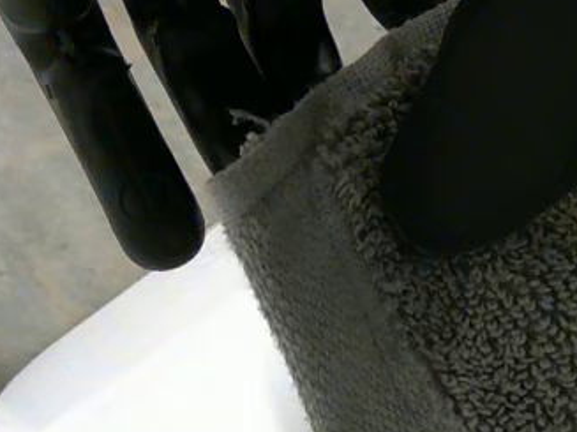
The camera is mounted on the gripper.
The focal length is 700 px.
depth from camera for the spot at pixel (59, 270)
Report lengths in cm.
55.0
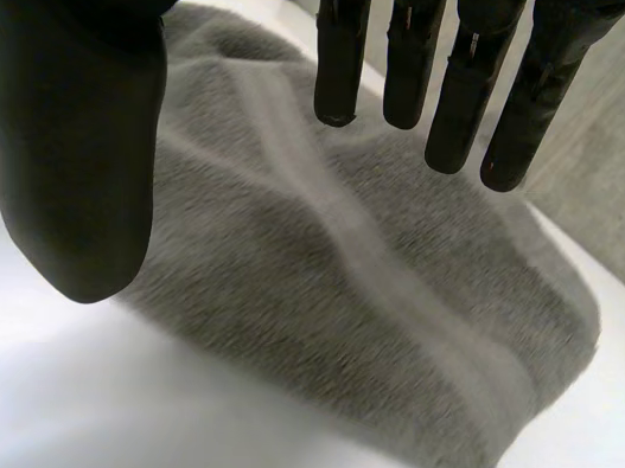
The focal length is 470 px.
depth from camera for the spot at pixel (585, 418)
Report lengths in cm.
31.3
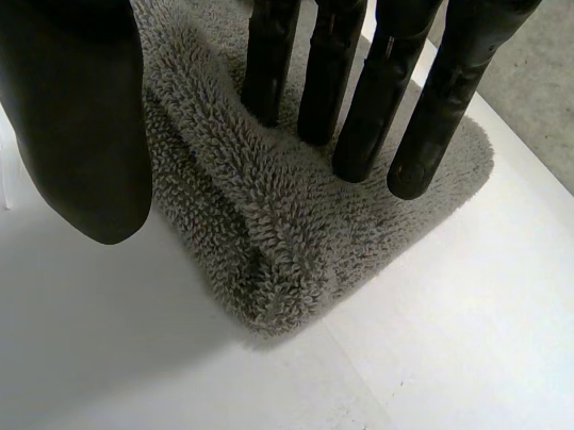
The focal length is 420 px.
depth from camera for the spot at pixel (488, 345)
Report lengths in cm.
25.8
